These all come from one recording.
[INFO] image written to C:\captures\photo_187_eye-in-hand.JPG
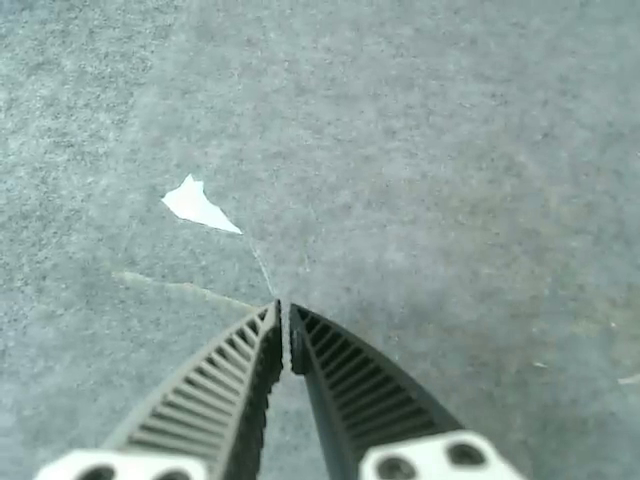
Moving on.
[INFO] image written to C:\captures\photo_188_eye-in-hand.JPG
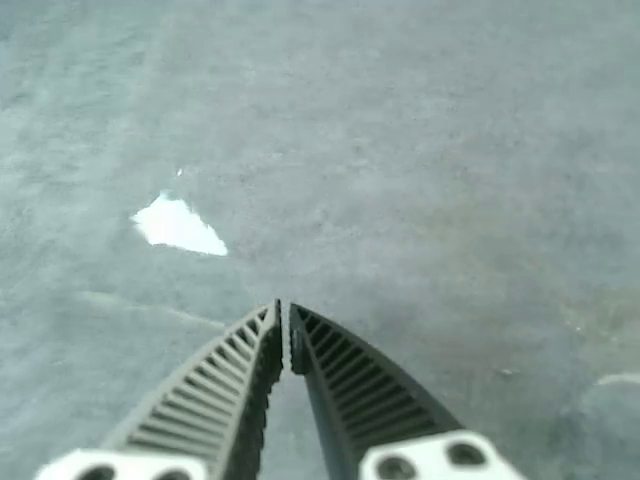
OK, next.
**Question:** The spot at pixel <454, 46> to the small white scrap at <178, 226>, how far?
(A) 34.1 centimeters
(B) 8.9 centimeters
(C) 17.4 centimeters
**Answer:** C

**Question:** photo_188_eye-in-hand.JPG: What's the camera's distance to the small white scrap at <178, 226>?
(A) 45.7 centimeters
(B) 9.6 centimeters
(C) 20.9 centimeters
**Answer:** C

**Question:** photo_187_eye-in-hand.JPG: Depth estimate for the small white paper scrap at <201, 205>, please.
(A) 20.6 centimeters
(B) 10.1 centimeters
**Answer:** A

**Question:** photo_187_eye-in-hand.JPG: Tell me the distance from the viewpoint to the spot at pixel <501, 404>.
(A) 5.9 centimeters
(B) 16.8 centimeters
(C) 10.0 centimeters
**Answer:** B

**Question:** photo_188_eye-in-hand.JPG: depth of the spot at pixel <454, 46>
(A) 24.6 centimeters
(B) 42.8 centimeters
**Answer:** A

